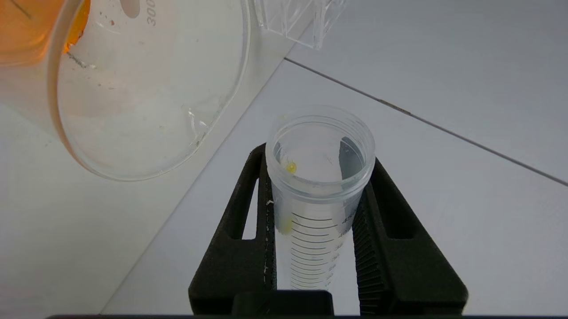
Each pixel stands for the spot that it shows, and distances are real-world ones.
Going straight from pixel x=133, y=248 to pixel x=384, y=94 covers 36.4 centimeters.
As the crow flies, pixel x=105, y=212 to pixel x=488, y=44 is 53.3 centimeters.
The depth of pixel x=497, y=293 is 30.7 centimeters.
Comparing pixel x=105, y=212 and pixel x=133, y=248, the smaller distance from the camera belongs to pixel x=105, y=212.
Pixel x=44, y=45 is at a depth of 14.5 centimeters.
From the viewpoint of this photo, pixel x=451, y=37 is 42.8 centimeters away.
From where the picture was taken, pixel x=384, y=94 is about 39.7 centimeters away.
